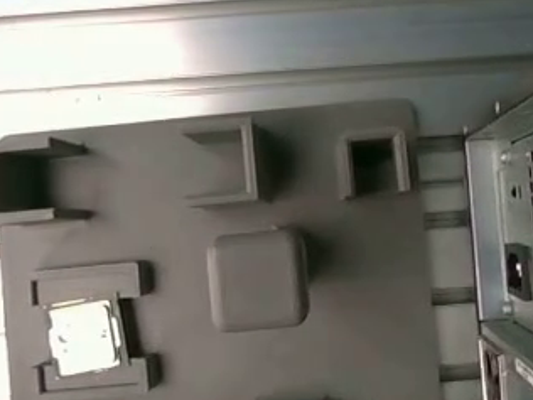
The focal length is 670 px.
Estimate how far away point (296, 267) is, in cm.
20.3
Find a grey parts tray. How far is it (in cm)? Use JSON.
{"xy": [243, 259], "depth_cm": 20.2}
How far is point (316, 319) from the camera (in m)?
0.34
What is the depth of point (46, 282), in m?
0.33
